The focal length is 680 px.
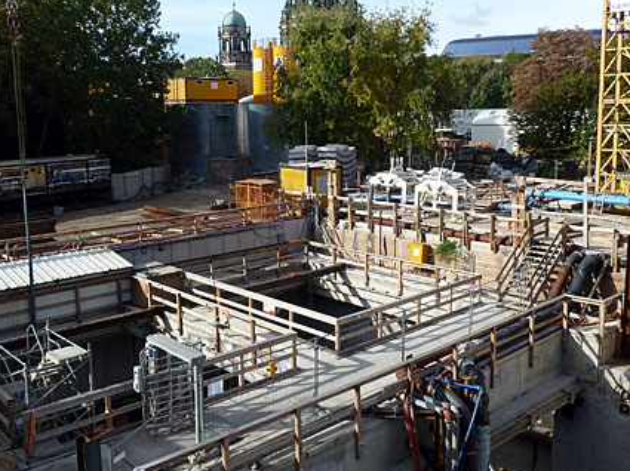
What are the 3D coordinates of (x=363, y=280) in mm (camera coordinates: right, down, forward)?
(1492, 1385, 21165)

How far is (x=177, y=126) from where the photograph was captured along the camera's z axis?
4942 cm

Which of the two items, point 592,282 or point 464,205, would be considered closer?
point 592,282

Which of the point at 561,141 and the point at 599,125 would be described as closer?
the point at 599,125

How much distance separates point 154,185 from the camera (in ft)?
144

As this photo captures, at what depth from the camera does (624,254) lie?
756 inches

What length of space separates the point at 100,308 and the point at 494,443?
1056 centimetres

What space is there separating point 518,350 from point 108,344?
10.3m

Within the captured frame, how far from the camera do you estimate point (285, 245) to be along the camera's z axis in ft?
70.5

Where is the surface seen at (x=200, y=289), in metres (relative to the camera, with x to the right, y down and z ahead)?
(-3.41, 1.61, 20.15)

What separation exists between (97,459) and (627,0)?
34018 millimetres

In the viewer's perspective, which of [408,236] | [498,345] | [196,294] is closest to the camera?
[498,345]

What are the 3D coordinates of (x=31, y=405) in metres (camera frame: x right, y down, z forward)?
(-4.72, 2.83, 11.17)

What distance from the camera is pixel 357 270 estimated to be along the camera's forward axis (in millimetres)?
21629

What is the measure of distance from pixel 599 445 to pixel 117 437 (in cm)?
1066

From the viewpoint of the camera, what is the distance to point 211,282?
16740 millimetres

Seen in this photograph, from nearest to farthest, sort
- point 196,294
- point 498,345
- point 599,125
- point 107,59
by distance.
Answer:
point 498,345
point 196,294
point 599,125
point 107,59

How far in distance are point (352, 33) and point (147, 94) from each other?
15.1 m

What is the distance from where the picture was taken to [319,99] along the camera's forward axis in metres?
45.4

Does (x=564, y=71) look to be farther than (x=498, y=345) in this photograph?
Yes

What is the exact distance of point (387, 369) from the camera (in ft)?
36.4

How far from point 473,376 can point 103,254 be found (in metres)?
11.5

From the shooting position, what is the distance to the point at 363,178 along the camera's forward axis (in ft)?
142
